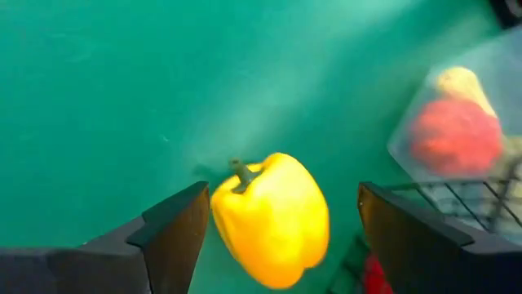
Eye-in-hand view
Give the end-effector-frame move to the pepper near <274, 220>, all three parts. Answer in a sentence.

Seen from the gripper's frame, the fingertips reach the pepper near <274, 220> by moving 0.004 m to the left, 0.035 m down and 0.032 m forward.

